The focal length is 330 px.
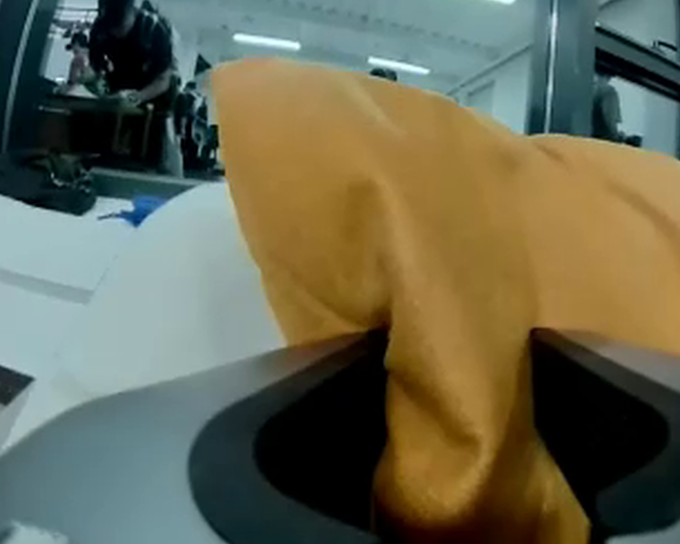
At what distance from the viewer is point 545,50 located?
0.775m

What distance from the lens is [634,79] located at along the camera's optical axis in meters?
0.778

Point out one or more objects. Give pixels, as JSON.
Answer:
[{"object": "orange pillow", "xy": [478, 257]}]

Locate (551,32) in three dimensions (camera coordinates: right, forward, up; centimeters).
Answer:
(63.2, 73.1, 75.2)

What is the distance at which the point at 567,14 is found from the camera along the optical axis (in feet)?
2.118

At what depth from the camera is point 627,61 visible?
2.210 ft

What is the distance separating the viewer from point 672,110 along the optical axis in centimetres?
92.5

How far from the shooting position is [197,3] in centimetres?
410.4

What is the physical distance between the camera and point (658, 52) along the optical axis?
64.5cm

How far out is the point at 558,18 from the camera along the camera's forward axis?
2.255ft
